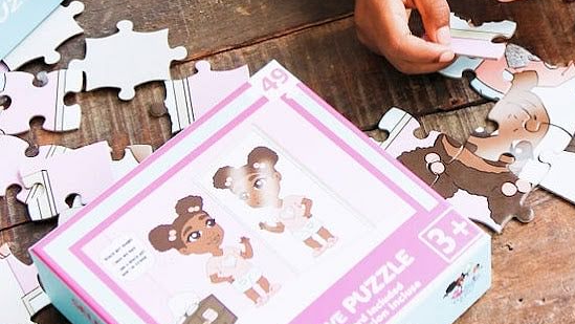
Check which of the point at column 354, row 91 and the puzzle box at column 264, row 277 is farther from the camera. point at column 354, row 91
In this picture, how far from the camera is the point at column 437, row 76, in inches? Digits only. 37.8
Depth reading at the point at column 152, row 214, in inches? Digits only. 33.3
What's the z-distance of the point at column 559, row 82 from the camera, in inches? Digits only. 37.5
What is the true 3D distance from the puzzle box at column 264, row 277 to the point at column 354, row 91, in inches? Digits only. 6.1
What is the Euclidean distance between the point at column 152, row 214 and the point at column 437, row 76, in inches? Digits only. 7.2
